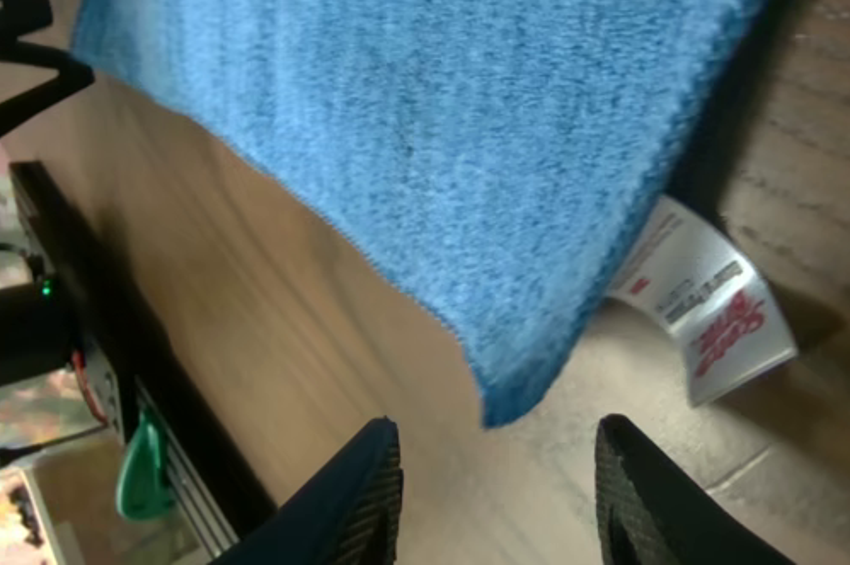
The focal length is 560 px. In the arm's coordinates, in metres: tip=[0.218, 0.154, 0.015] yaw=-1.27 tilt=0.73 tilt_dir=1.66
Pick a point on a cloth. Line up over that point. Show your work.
Cloth: pixel (459, 91)
Going straight down, the gripper lands at: (589, 388)
Error right in the picture ≈ -0.037 m
Error up in the picture ≈ 0.061 m
Picture right, in the arm's axes = (cos(yaw), sin(yaw)) = (cos(-1.27), sin(-1.27)) = (0.296, -0.955)
Picture up, in the arm's axes = (-sin(yaw), cos(yaw)) = (0.955, 0.296)
Move = error right * picture right + error up * picture up = -0.037 * (0.296, -0.955) + 0.061 * (0.955, 0.296) = (0.047, 0.053) m
New position = tip + move = (0.218, 0.154) + (0.047, 0.053) = (0.265, 0.207) m
Distance to move = sqrt(0.047^2 + 0.053^2) = 0.071 m
Lined up before the move (within 0.02 m)? 0.071 >= 0.02, so no
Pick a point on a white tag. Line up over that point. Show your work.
White tag: pixel (687, 281)
Going straight down, the gripper lands at: (589, 388)
Error right in the picture ≈ 0.019 m
Error up in the picture ≈ 0.029 m
Picture right, in the arm's axes = (cos(yaw), sin(yaw)) = (cos(-1.27), sin(-1.27)) = (0.296, -0.955)
Picture up, in the arm's axes = (-sin(yaw), cos(yaw)) = (0.955, 0.296)
Move = error right * picture right + error up * picture up = 0.019 * (0.296, -0.955) + 0.029 * (0.955, 0.296) = (0.033, -0.010) m
New position = tip + move = (0.218, 0.154) + (0.033, -0.010) = (0.251, 0.144) m
Distance to move = sqrt(0.033^2 + (-0.010)^2) = 0.034 m
Lined up before the move (within 0.02 m)? 0.034 >= 0.02, so no
